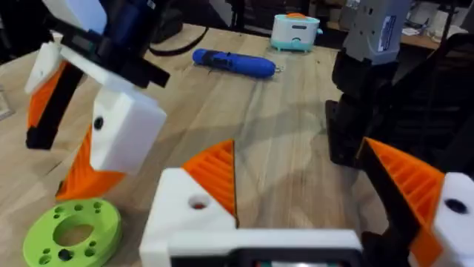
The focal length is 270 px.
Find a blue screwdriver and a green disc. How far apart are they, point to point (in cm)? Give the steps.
Blue screwdriver: at (255, 67), depth ≈ 63.5 cm
Green disc: at (92, 212), depth ≈ 29.5 cm
Offset in the image plane ≈ 32.0 cm
Depth offset = 63.5 − 29.5 = 34.0 cm
Straight-line distance = √(offset in the image plane² + depth offset²) = √(32.0² + 34.0²) = 46.7 cm
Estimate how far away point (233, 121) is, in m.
0.50
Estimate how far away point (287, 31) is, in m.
0.79
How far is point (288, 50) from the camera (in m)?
0.84
